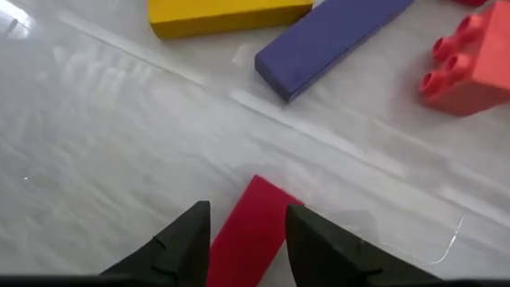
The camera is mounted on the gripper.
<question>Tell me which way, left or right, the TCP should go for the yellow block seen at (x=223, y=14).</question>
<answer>left</answer>
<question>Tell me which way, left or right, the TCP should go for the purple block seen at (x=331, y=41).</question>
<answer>right</answer>
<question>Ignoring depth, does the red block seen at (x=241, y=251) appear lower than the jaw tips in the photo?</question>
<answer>yes</answer>
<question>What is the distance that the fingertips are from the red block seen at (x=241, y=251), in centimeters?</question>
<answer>2.3 centimeters</answer>
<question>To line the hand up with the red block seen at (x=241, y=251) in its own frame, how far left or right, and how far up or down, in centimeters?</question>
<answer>0.3 centimeters to the left / 2.2 centimeters down</answer>
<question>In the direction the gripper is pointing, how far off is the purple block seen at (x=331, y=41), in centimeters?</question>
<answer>4.3 centimeters</answer>
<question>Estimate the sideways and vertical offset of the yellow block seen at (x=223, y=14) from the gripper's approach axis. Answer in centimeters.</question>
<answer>1.0 centimeters to the left / 7.3 centimeters up</answer>
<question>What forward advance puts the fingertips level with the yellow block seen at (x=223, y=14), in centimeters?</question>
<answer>5.3 centimeters</answer>
